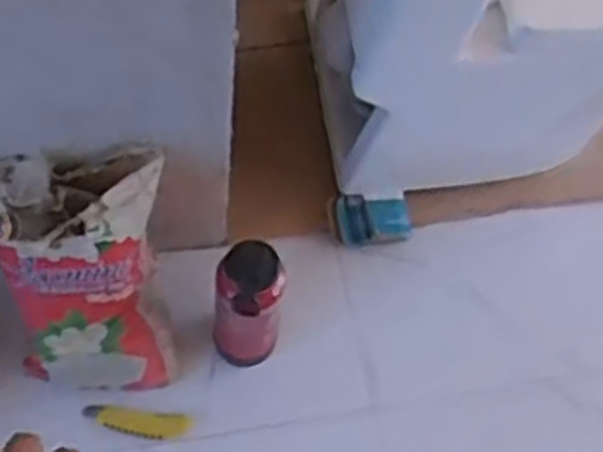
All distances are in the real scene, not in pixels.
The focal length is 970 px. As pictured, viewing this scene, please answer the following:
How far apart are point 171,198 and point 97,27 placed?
13.50 inches

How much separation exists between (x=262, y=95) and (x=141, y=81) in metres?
0.665

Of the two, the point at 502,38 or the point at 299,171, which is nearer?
the point at 502,38

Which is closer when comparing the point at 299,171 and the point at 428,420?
the point at 428,420

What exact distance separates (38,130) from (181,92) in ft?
0.599

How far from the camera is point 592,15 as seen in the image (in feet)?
5.145

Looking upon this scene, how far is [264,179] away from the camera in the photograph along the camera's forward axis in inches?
72.30

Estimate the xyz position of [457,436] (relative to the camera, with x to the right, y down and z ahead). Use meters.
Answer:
(0.233, 0.315, 1.446)

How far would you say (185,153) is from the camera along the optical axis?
49.27 inches

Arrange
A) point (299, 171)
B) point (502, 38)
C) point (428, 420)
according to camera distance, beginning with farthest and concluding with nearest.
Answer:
point (299, 171) > point (428, 420) > point (502, 38)

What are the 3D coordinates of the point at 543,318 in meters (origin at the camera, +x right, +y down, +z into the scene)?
(0.377, 0.147, 1.540)

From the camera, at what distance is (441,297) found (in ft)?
5.093

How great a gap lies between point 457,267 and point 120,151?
0.607 metres

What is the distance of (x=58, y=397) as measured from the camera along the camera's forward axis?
1.425m

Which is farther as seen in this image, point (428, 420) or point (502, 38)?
point (428, 420)

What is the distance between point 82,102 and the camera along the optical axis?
3.732 feet

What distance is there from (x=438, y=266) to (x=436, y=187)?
0.150 m

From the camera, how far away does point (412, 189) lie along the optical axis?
1652 millimetres

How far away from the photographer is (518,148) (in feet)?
5.299

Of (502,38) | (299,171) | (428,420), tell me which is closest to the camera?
(502,38)

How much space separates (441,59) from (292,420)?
22.54 inches

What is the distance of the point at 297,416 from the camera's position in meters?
1.460

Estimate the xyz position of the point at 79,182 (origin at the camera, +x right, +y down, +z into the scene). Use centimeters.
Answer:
(-28.2, -5.4, 122.8)
